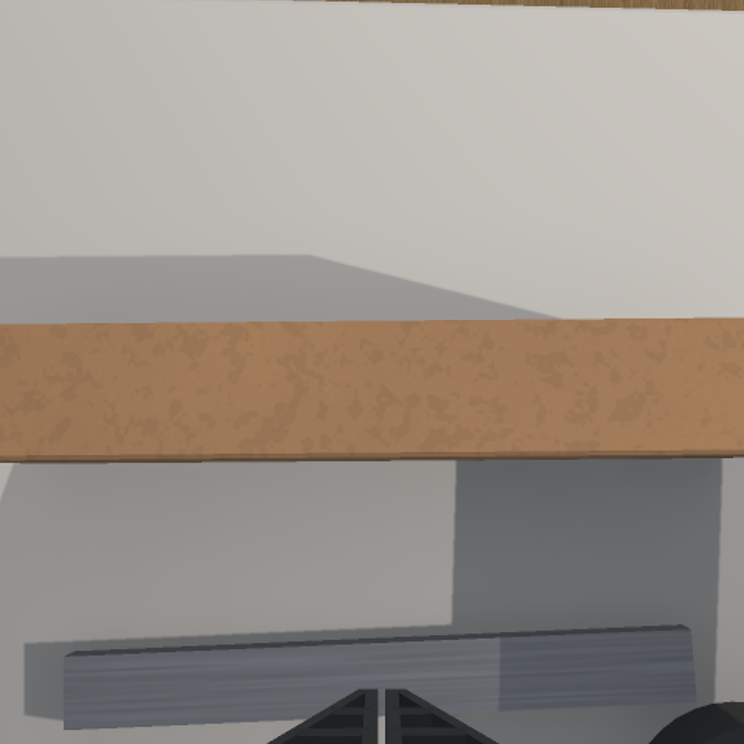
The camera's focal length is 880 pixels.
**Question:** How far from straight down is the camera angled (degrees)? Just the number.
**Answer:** 7

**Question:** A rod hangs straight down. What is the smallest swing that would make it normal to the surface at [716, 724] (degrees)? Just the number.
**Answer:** 90

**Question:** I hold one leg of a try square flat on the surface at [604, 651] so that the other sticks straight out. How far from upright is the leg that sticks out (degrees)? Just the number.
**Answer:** 0

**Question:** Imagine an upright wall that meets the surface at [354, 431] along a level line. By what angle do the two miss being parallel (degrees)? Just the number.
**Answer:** 90

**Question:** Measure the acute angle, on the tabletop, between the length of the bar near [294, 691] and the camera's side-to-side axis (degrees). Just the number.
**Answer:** 2

